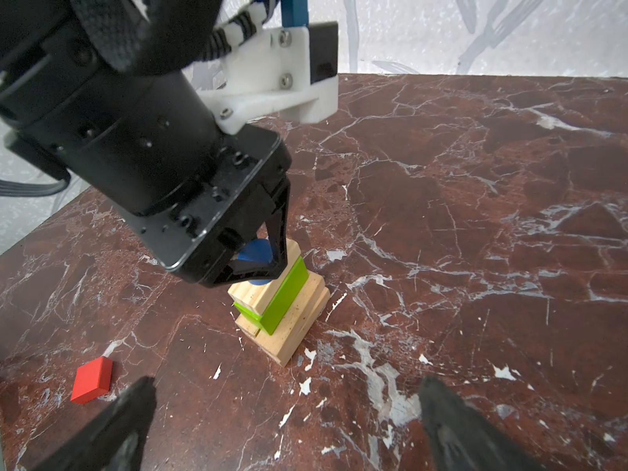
| width of the red block in scene | 3.7 cm |
| farther from viewpoint the red block vs the lime-green bar | The red block |
| 3D distance between the red block at pixel (92, 380) and the lime-green bar at pixel (285, 295) | 21.0 cm |
